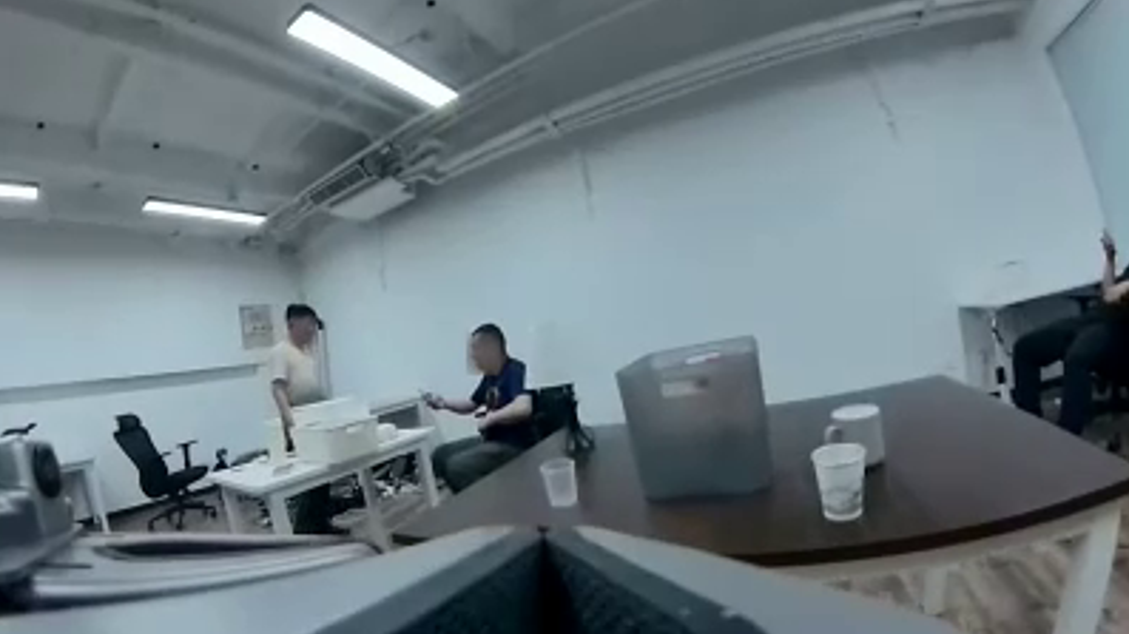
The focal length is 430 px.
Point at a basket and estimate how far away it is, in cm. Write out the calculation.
Pixel: (692, 419)
Endpoints: (628, 434), (766, 412)
Size in the image = √((766 - 628)² + (434 - 412)²) = 140 px
Real size ≈ 23.1 cm
Distance from the camera = focal length × real size / size in the image = 430 × 23.1 / 140 = 71.0 cm
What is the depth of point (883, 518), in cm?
45.1
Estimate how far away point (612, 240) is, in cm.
352.6
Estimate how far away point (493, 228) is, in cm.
406.5
